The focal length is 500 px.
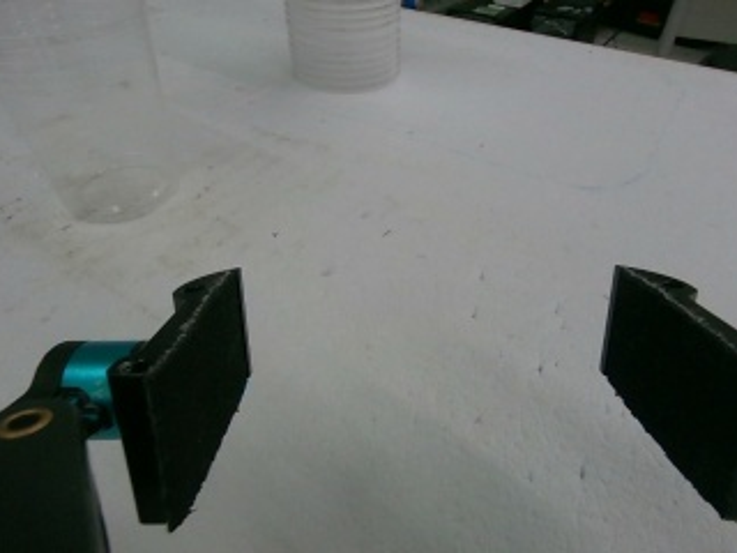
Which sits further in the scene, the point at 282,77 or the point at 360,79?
the point at 282,77

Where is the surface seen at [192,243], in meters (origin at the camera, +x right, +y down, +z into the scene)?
(-0.069, -0.013, 0.196)

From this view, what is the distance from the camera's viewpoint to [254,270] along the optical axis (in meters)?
0.183

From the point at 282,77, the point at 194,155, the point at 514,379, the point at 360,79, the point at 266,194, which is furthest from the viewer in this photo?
the point at 282,77

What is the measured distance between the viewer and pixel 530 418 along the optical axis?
5.44 inches

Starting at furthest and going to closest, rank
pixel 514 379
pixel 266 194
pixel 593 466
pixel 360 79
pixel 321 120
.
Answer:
pixel 360 79, pixel 321 120, pixel 266 194, pixel 514 379, pixel 593 466

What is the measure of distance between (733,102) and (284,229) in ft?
0.913

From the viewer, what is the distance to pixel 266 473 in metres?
0.127

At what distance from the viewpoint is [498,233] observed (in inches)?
7.84

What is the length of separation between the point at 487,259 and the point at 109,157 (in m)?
0.149

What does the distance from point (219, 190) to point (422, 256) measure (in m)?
0.098

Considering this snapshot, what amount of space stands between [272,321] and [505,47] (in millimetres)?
300

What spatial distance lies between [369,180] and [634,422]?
0.145 m

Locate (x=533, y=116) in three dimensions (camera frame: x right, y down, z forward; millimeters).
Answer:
(92, -90, 279)

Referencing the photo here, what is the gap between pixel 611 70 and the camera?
332mm

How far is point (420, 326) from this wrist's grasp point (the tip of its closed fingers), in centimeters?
5.3

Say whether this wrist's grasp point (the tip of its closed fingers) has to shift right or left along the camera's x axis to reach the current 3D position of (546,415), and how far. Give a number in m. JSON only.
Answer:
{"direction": "right", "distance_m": 0.040}

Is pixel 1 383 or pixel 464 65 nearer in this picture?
pixel 1 383

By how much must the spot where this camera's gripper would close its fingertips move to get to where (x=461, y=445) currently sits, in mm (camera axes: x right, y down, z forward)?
(15, 38, 20)

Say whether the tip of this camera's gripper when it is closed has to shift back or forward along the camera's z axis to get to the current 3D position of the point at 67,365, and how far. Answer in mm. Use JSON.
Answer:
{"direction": "back", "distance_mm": 41}

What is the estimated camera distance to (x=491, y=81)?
31.5cm

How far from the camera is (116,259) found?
7.43 inches

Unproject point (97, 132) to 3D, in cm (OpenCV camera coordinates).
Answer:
(-9.9, -5.3, 18.4)

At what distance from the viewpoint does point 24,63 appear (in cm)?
16.3

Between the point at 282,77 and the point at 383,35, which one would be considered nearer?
the point at 383,35

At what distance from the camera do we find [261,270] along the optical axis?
18.3 centimetres

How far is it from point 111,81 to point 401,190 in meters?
0.119
